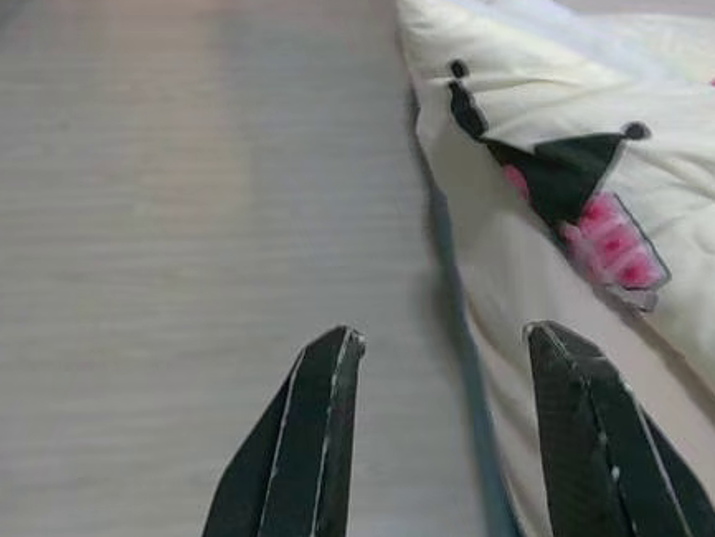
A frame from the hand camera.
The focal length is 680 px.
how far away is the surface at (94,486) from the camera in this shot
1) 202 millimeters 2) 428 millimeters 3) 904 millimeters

3

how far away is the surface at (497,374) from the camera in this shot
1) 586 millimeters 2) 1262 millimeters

1

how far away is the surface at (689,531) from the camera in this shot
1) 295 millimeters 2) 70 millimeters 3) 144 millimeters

2

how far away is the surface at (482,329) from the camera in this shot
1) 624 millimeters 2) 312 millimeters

1

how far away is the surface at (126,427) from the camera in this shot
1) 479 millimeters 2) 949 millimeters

2

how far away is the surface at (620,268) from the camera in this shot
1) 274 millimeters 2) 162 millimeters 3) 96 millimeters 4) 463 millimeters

4

